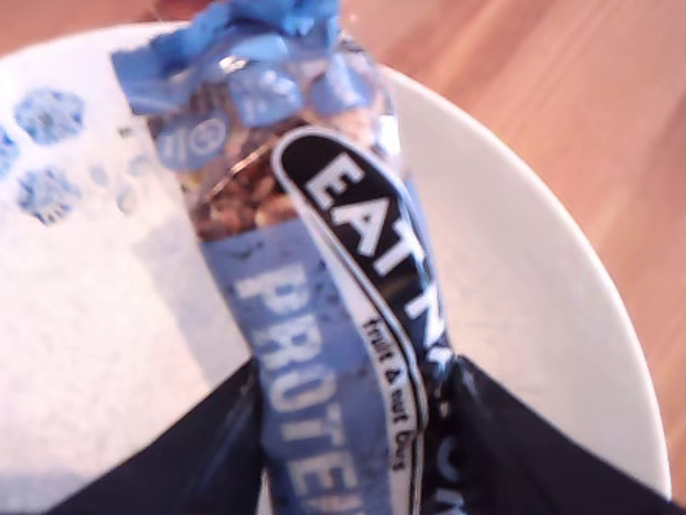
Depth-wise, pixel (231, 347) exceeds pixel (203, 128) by 5.4 centimetres.
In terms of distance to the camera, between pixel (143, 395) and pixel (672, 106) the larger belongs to pixel (672, 106).
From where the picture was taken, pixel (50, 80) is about 16.1 centimetres away.
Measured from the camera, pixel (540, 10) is 21.3 centimetres away.
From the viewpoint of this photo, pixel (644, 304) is 19.1 centimetres away.
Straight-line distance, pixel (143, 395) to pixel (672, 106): 16.8 centimetres.
